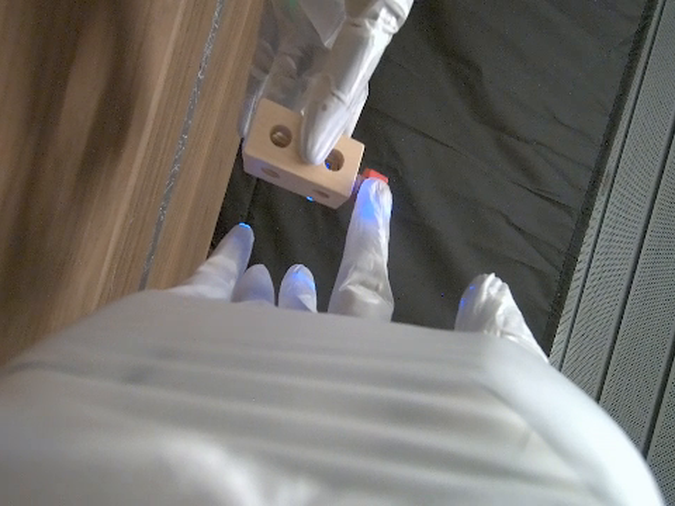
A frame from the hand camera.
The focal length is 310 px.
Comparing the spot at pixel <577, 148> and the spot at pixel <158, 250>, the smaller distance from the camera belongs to the spot at pixel <158, 250>.
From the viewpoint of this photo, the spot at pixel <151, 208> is 0.326 m away.
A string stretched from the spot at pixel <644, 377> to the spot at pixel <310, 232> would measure 1.390 m.
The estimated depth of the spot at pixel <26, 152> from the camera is 0.170 m.
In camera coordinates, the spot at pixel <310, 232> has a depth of 0.639 m.
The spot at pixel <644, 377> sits 1.185 m from the camera.
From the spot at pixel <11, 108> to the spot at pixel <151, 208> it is 0.175 m.
